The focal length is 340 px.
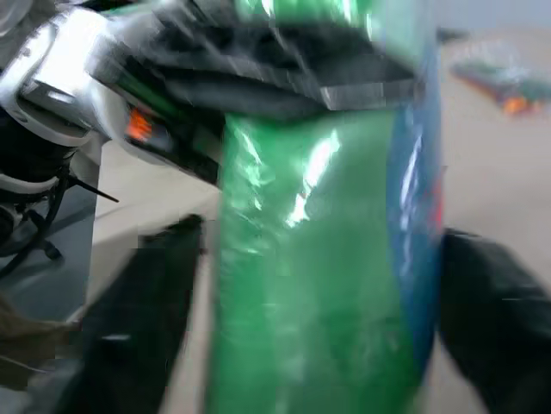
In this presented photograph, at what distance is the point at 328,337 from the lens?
2.57 inches

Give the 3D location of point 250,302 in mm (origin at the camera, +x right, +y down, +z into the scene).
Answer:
(-4, 19, 69)

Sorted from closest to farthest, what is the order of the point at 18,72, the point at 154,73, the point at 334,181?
the point at 334,181
the point at 154,73
the point at 18,72

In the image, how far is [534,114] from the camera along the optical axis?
330mm

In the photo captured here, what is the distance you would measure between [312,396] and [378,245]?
0.105 ft

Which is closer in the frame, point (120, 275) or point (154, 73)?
point (120, 275)

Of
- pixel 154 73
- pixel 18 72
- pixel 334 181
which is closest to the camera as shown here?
pixel 334 181

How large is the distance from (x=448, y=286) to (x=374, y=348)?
2.4cm

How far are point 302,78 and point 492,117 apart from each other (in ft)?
1.166

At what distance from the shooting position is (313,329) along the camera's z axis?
66 mm

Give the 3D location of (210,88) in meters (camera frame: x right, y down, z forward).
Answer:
(-0.014, -0.026, 0.075)

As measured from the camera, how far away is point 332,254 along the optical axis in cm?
6.7

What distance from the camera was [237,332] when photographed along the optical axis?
7.0 centimetres

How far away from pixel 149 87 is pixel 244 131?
0.128 feet

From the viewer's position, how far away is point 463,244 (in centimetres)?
7.4

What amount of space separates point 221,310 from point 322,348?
2.3 centimetres

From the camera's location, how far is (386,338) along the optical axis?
0.217 feet

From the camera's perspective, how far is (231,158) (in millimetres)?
73

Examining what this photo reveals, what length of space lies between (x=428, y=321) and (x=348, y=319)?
1.9 cm

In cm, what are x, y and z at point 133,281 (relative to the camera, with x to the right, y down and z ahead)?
(-2.7, 1.4, 6.6)

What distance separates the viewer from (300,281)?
67 mm

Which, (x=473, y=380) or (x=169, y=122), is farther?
(x=169, y=122)

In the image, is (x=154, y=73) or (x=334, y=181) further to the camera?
(x=154, y=73)
